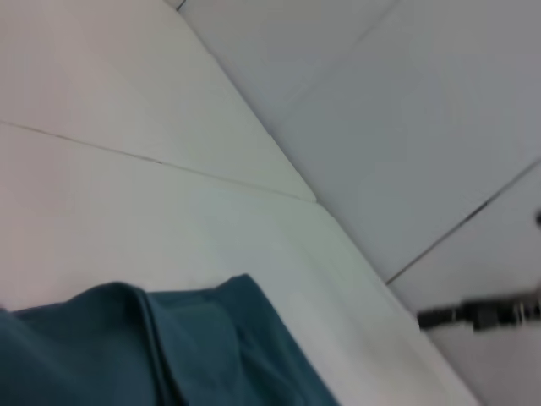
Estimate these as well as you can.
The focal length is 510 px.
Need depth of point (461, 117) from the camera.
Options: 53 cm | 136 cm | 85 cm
85 cm
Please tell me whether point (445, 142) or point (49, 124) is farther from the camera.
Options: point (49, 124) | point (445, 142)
point (445, 142)
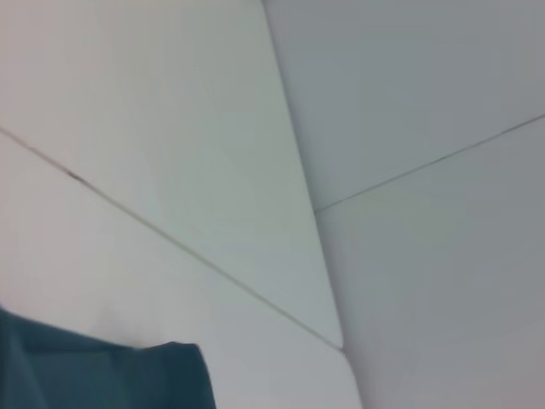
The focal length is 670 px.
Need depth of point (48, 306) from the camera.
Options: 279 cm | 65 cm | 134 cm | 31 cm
31 cm
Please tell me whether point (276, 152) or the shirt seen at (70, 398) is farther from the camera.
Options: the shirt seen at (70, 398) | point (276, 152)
point (276, 152)
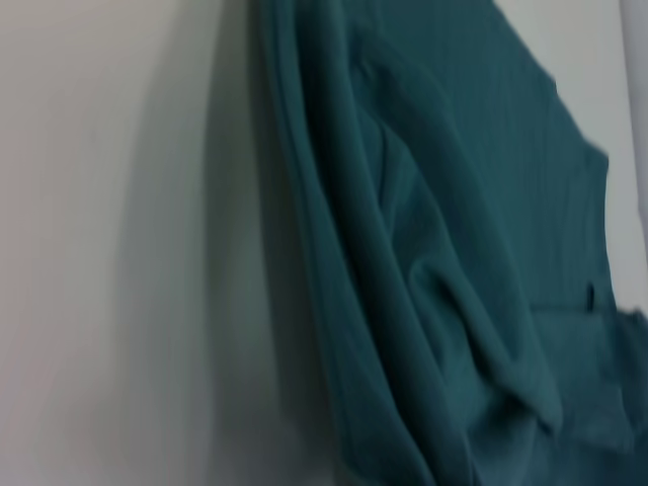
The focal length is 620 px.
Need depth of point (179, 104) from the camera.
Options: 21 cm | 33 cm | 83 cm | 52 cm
21 cm
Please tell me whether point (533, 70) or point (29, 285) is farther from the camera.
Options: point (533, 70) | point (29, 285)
point (533, 70)
